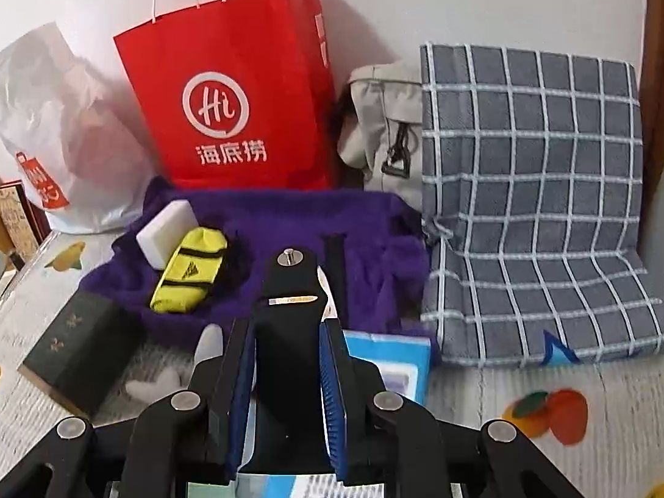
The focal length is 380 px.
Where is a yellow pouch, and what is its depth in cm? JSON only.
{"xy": [189, 274], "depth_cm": 40.0}
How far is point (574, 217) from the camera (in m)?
0.31
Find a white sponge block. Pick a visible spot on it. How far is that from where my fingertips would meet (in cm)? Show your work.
Where the fingertips would meet: pixel (290, 337), depth ≈ 12.9 cm
White sponge block: pixel (162, 235), depth ≈ 42.2 cm
Ahead = object depth − fingertip depth = 42.2 − 12.9 = 29.3 cm
Right of the fingertips ≈ -14.7 cm
Down from the fingertips ≈ -3.5 cm
Total distance = √(ahead² + right² + down²) = √(29.3² + (-14.7)² + (-3.5)²) = 33.0 cm
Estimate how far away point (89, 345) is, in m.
0.31
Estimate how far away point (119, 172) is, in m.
0.49
